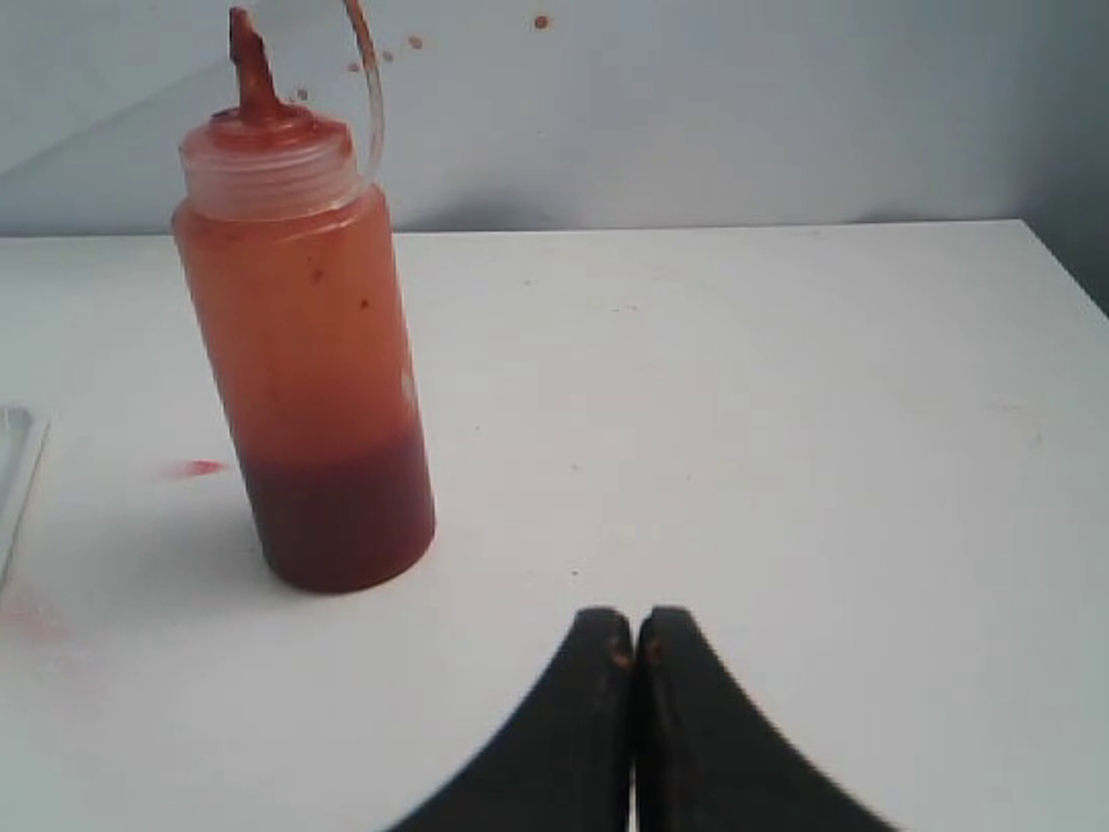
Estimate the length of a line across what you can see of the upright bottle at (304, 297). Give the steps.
True span ≈ 6.7 cm
Edge pixels: (200, 325), (396, 273)
Apparent span = √((396 - 200)² + (325 - 273)²) = 203 px
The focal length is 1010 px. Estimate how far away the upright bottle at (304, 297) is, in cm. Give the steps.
Depth = focal length · true span / apparent span = 1010 · 6.7 / 203 = 33.3 cm
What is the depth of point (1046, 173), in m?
0.683
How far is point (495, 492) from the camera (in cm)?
45.2
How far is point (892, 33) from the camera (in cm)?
63.8
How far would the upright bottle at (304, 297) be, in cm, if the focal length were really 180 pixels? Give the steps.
Depth = focal length · true span / apparent span = 180 · 6.7 / 203 = 5.9 cm
